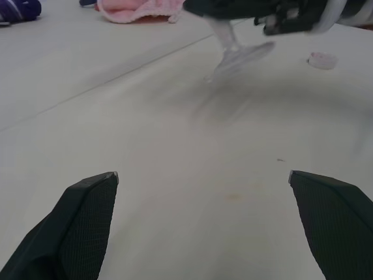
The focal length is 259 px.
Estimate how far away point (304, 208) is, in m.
0.094
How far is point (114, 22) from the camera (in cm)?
48.8
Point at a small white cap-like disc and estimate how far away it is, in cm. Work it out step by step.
Pixel: (321, 60)
Endpoints: (307, 59), (336, 62)
Span in the image = √((336 - 307)² + (62 - 59)²) = 29 px
Actual span ≈ 4.7 cm
Distance from the camera = focal length · actual span / span in the image = 259 · 4.7 / 29 = 42.0 cm
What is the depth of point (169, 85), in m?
0.315
